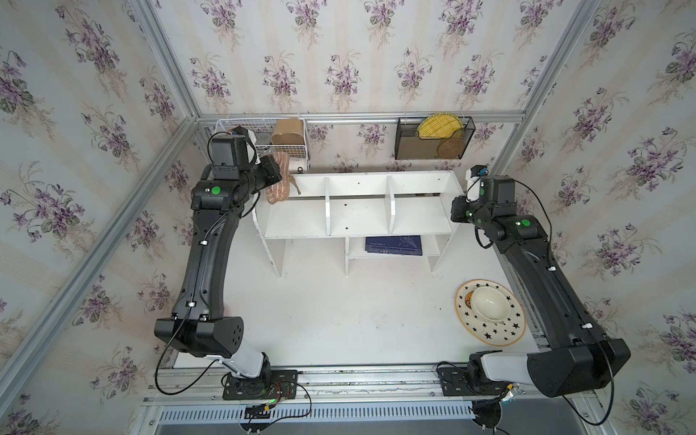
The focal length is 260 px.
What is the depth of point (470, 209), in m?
0.644
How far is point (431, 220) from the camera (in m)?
0.852
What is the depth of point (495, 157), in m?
1.130
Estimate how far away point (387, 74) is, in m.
0.889
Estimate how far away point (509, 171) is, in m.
1.115
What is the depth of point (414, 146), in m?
0.981
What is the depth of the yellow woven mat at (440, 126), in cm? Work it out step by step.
Endpoints: (440, 112), (440, 139)
Actual span ~ 9.8 cm
Apparent span = 139 - 112 = 27 px
Depth = focal length * actual span / apparent span = 260 * 9.8 / 27 = 94.4 cm
